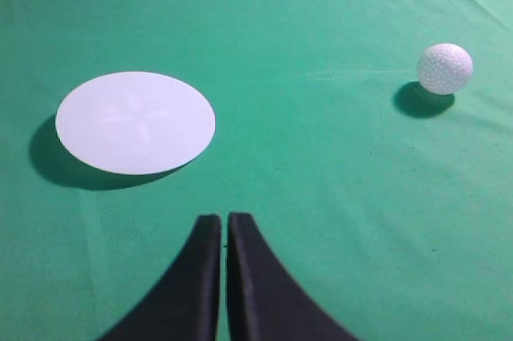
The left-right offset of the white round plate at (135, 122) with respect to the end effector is 0.07 m to the left.
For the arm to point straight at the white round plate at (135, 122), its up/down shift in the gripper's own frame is 0.05 m down.
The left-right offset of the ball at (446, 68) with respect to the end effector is 0.17 m to the right.
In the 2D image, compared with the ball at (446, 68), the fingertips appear lower.
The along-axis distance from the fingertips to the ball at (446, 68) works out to 0.24 m.
